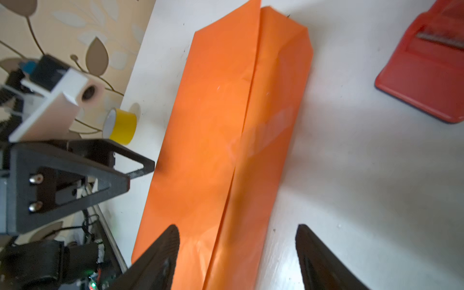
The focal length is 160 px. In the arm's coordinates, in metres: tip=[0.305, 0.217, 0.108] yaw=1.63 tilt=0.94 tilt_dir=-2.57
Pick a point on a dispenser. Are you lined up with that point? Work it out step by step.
Dispenser: at (426, 75)
Going straight down, the gripper lands at: (287, 217)
Error right in the image ≈ 0.112 m
Error up in the image ≈ 0.087 m
Image right, in the arm's axes = (cos(yaw), sin(yaw)) = (cos(1.63), sin(1.63)) = (-0.059, 0.998)
Image up, in the arm's axes = (-sin(yaw), cos(yaw)) = (-0.998, -0.059)
Move = error right * image right + error up * image up = 0.112 * (-0.059, 0.998) + 0.087 * (-0.998, -0.059) = (-0.093, 0.107) m
Goal = tip + move = (0.305, 0.217) + (-0.093, 0.107) = (0.212, 0.324) m
Length of the move = sqrt((-0.093)^2 + 0.107^2) = 0.142 m
Lined up (within 0.02 m)? 0.142 >= 0.02, so no
